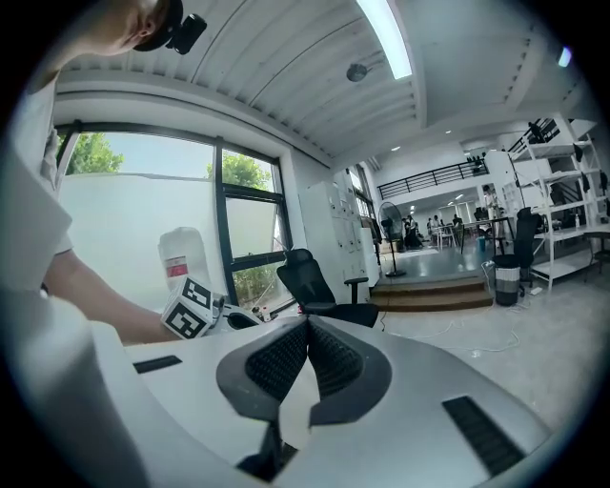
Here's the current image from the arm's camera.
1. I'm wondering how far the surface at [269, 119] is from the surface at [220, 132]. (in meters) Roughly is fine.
Just about 0.6 metres.
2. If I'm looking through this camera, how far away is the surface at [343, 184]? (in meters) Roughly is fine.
That's 3.3 metres.
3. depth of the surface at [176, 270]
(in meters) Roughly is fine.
It's about 0.6 metres away.
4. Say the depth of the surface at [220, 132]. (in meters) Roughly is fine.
The surface at [220, 132] sits about 1.3 metres away.
